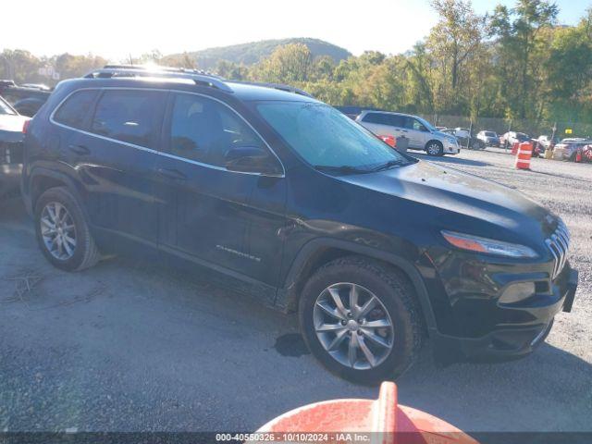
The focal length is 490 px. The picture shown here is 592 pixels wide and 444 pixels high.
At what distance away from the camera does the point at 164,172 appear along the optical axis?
3.82 m

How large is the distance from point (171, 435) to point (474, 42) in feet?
177

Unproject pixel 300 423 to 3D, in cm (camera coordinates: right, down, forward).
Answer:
(1, 54, 133)

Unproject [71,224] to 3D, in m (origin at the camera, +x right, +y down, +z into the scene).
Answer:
(-2.07, 0.02, 4.56)

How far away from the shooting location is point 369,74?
6750 cm

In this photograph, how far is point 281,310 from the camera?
3422 mm

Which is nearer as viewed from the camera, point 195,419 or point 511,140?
point 195,419

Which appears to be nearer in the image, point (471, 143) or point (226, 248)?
point (226, 248)

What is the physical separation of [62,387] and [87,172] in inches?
78.6

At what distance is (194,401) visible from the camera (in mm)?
2873

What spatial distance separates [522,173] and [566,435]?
1419 cm

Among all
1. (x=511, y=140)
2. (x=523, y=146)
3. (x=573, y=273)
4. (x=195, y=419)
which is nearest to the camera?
(x=195, y=419)

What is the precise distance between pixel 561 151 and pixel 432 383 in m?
25.9

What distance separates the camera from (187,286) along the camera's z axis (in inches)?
178

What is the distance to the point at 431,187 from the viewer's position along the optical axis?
333 cm

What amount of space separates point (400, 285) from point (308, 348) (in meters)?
0.86

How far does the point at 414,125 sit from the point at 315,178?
1977 cm

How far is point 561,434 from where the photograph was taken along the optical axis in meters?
2.78

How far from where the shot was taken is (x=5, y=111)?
6.95 metres

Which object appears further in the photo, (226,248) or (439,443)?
(226,248)

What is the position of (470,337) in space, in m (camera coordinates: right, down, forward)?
(0.99, 0.65, 2.81)

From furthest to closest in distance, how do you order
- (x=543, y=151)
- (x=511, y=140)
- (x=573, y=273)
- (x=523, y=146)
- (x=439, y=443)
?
(x=511, y=140), (x=543, y=151), (x=523, y=146), (x=573, y=273), (x=439, y=443)

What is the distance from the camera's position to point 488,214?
301cm
